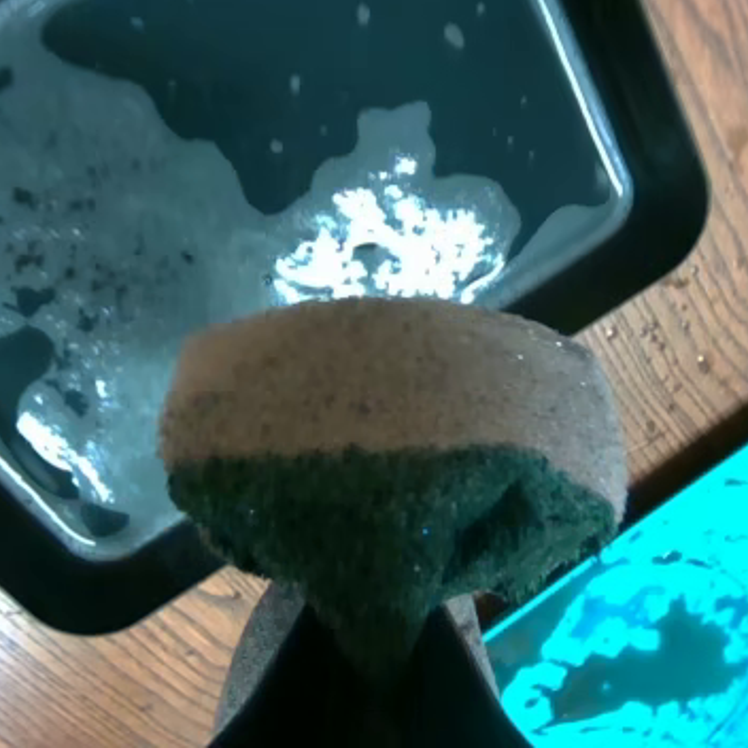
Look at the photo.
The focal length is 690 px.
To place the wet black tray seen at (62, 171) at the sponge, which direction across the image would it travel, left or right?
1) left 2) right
2
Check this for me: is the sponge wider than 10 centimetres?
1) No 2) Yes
1
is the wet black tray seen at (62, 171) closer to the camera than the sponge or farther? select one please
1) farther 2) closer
1
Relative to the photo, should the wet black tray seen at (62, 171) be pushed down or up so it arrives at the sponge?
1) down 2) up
1
